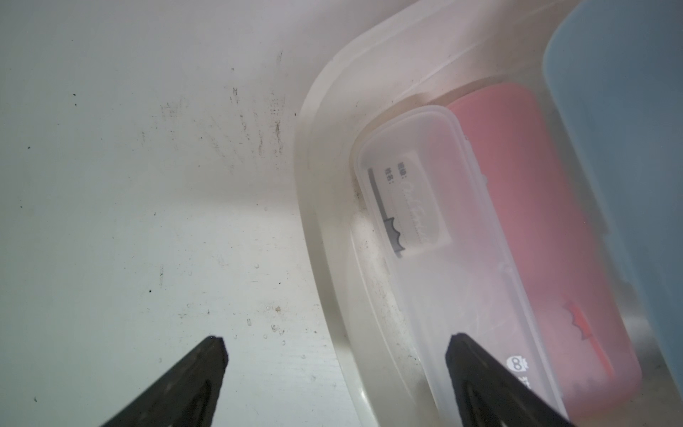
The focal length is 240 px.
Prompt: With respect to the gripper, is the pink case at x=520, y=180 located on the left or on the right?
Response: Right.

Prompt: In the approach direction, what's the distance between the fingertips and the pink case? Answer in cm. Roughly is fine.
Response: Roughly 10cm.

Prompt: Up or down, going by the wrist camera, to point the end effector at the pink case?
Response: Up.

